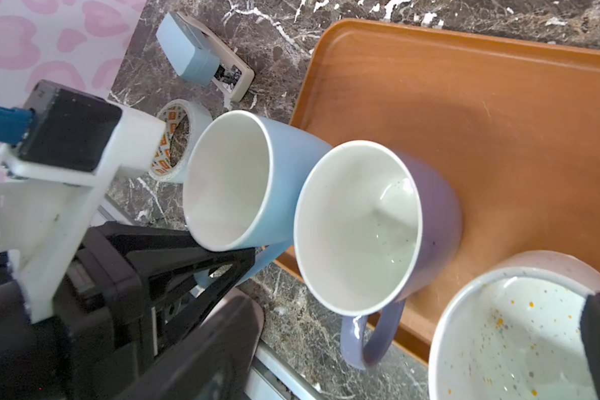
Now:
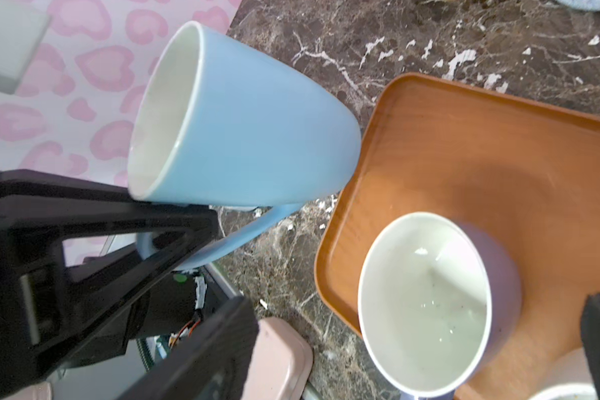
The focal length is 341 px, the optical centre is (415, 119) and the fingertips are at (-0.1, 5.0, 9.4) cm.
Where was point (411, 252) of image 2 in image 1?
[349, 190]
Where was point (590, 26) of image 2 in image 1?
out of view
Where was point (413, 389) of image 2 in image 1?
[351, 310]
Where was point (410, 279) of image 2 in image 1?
[353, 219]
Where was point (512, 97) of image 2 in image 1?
[448, 32]
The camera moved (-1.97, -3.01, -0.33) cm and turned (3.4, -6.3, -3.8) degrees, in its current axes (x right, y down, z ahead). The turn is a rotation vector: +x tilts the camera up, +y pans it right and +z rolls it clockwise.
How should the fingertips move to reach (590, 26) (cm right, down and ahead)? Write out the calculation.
Match in image 1: out of view, so can't triangulate
Estimated depth ~ 27.7 cm
Right of the camera ~ 14.2 cm
Down from the camera ~ -7.2 cm
From the fingertips = (right, down, depth) - fingertips = (14.2, -7.2, 27.7) - (-0.1, 5.0, 9.4) = (14.3, -12.2, 18.3) cm
If I closed now, would that point be between the fingertips? no
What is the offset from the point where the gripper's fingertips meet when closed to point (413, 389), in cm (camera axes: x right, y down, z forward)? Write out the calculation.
Match in image 1: (351, 310)
Lens distortion: small, but non-square pixels can throw off triangulation
Estimated depth ~ 17.9 cm
Right of the camera ~ -0.1 cm
Down from the camera ~ 13.2 cm
From the fingertips = (right, down, depth) - fingertips = (-0.1, 13.2, 17.9) - (-0.1, 5.0, 9.4) = (0.0, 8.2, 8.5) cm
If I closed now, would that point be between the fingertips? no
